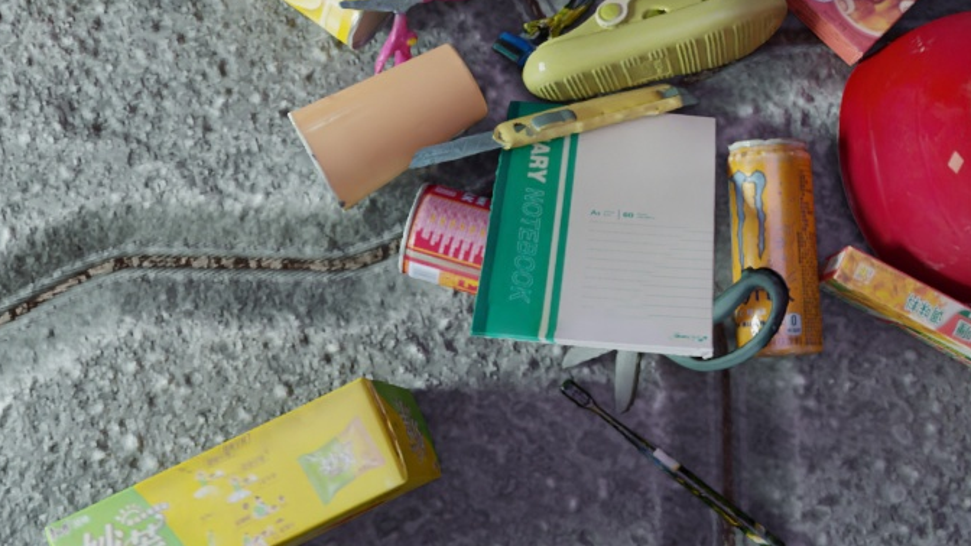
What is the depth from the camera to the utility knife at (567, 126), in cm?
92.3
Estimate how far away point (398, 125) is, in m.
0.883
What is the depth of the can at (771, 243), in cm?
90.7
